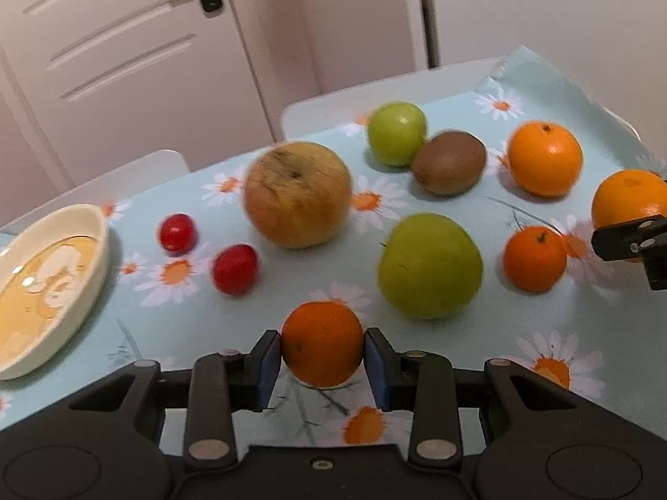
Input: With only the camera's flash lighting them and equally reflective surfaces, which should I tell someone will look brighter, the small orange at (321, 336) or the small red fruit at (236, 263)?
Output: the small orange
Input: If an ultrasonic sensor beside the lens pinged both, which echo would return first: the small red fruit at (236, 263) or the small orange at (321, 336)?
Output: the small orange
